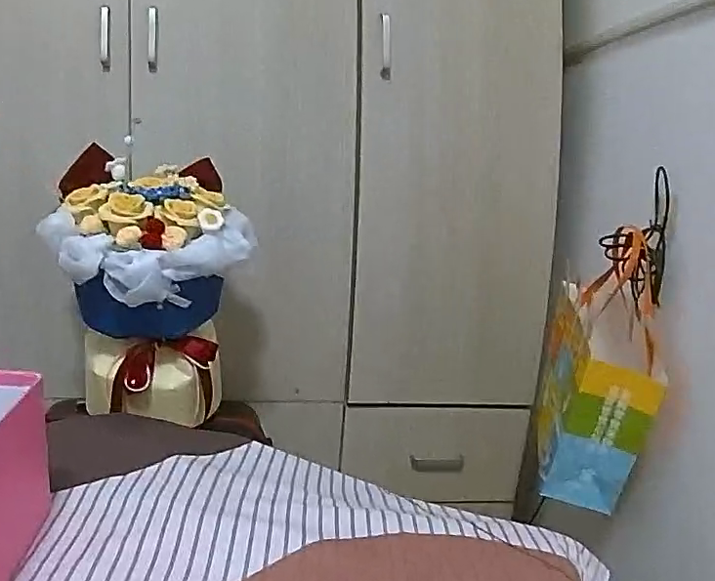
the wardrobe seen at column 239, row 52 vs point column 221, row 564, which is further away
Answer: Between the wardrobe seen at column 239, row 52 and point column 221, row 564, the one lying at greater depth is the wardrobe seen at column 239, row 52.
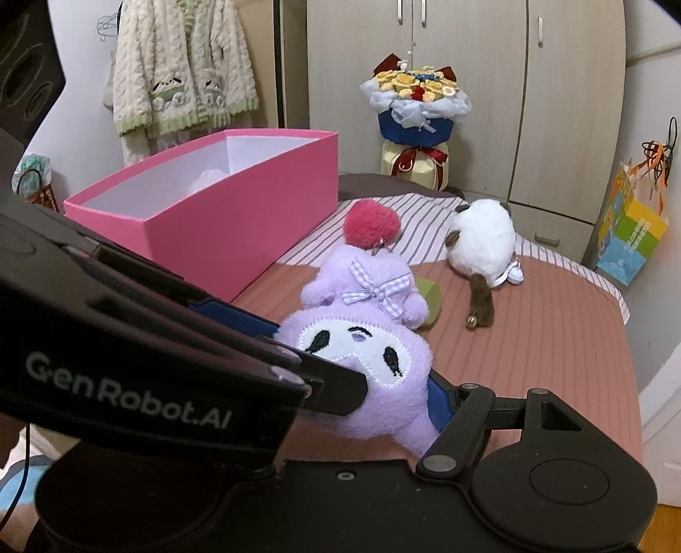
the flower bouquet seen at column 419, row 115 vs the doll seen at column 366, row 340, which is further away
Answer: Between the flower bouquet seen at column 419, row 115 and the doll seen at column 366, row 340, the one lying at greater depth is the flower bouquet.
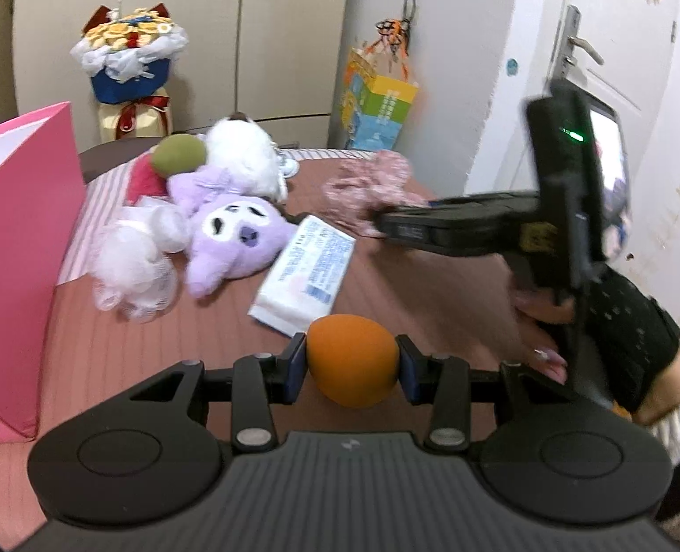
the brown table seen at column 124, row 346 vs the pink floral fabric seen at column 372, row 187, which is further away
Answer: Between the brown table seen at column 124, row 346 and the pink floral fabric seen at column 372, row 187, the one lying at greater depth is the pink floral fabric.
